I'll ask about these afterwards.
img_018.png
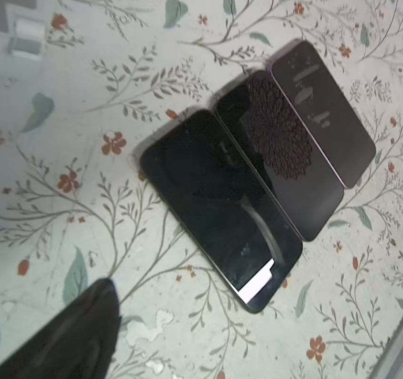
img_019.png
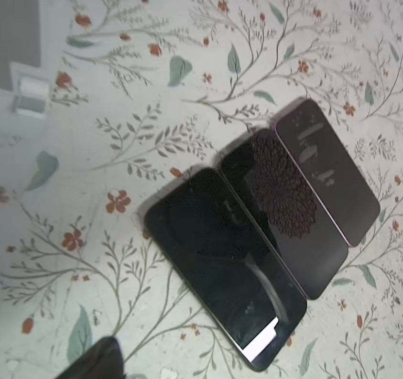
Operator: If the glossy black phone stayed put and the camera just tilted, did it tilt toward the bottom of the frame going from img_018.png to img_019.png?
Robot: No
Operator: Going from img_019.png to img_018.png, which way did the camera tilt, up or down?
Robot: Down
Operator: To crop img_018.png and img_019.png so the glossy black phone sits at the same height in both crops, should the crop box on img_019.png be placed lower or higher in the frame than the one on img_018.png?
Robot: Lower
